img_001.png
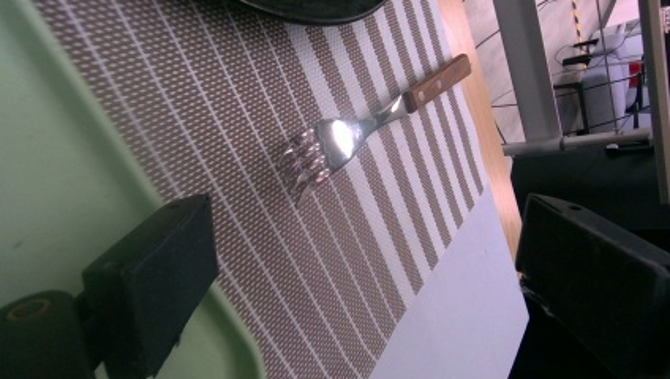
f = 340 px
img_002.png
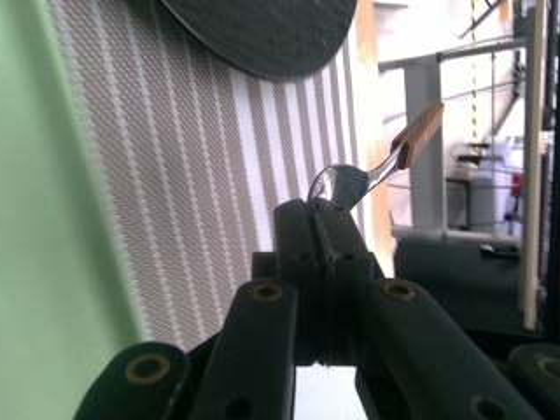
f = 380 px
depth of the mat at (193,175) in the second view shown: 17 cm
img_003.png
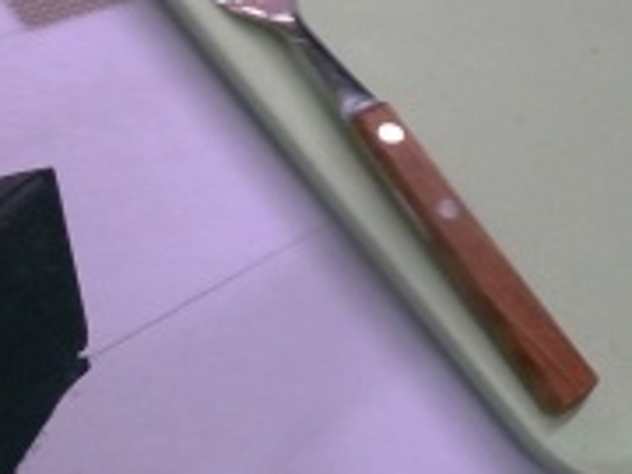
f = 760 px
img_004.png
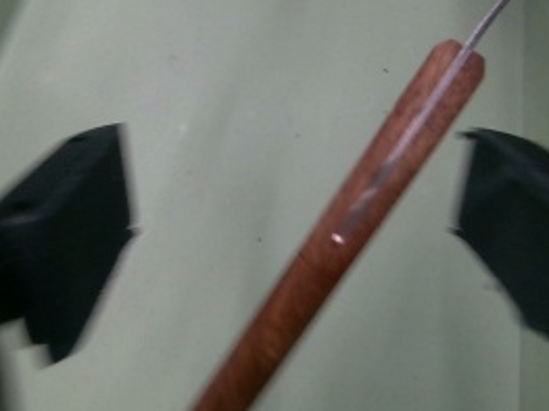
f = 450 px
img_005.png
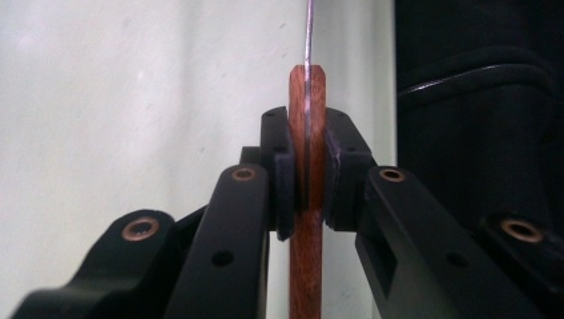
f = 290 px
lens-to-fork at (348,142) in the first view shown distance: 17 cm
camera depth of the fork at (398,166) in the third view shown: 21 cm
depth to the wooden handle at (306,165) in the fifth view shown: 10 cm
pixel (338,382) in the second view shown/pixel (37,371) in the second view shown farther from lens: Pixel (338,382) in the second view shown
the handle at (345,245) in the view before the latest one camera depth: 9 cm
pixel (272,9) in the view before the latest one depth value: 23 cm
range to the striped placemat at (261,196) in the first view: 14 cm
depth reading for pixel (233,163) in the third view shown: 22 cm
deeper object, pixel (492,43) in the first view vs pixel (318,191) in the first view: Pixel (492,43) in the first view
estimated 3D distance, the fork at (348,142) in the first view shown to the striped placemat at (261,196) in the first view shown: 5 cm
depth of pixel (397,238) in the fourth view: 19 cm
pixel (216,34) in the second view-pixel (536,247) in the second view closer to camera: Pixel (216,34) in the second view
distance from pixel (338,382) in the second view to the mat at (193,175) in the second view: 22 cm
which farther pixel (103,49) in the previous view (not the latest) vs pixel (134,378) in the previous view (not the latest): Pixel (103,49) in the previous view (not the latest)
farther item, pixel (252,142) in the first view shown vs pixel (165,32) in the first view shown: Pixel (252,142) in the first view shown
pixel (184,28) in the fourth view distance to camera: 22 cm
